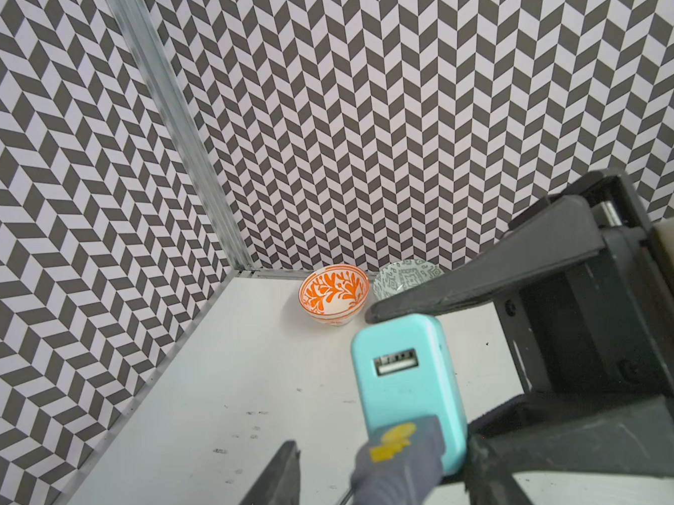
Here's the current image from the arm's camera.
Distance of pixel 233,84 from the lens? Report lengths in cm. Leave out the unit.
55.0

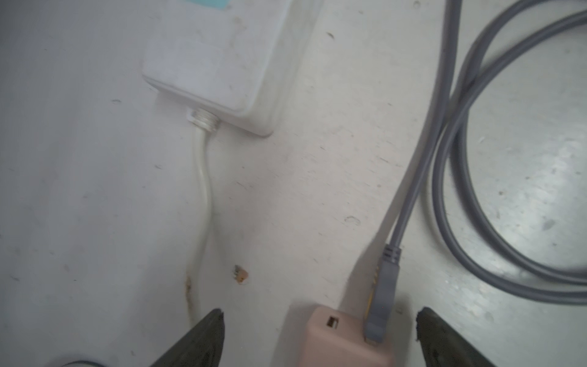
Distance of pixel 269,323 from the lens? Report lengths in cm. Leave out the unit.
12.5

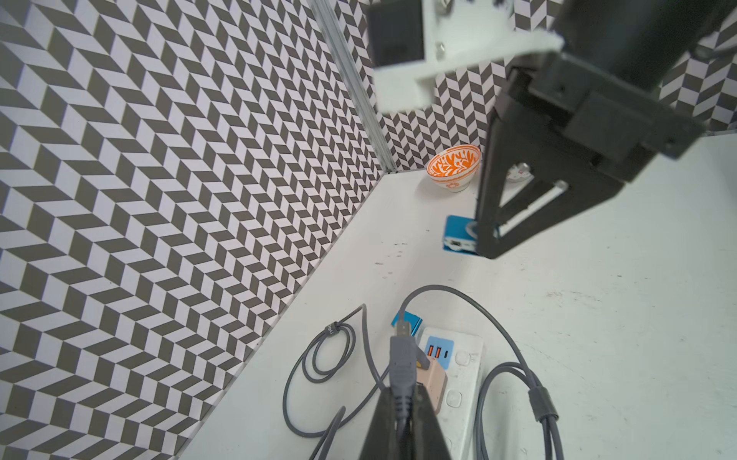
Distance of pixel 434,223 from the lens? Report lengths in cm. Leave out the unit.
51.5

